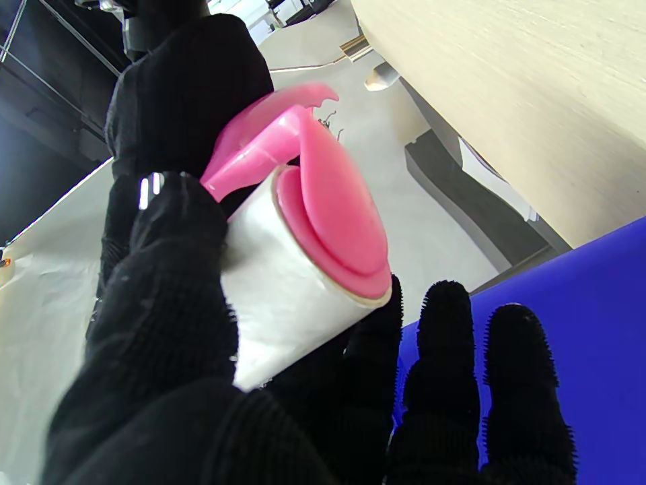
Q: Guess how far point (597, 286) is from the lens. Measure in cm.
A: 24.2 cm
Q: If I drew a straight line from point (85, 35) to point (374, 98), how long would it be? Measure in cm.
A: 581.9 cm
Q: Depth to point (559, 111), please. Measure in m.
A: 0.317 m
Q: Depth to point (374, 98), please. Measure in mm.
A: 822 mm
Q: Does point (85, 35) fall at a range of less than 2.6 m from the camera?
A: No
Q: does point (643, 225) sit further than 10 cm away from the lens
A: Yes
